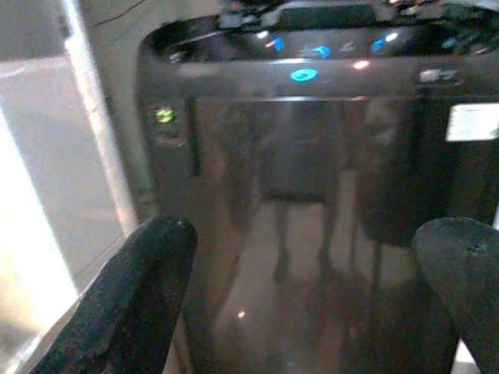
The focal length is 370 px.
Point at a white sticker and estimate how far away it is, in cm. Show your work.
Pixel: (477, 121)
Edges: (475, 103), (477, 141)
Apparent span = sqrt((477 - 475)**2 + (141 - 103)**2) = 38 px
Physical span ~ 4.7 cm
Depth = focal length * physical span / apparent span = 370 * 4.7 / 38 = 45.8 cm
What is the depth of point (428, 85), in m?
0.438
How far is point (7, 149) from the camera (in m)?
0.433
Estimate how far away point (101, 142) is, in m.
0.541
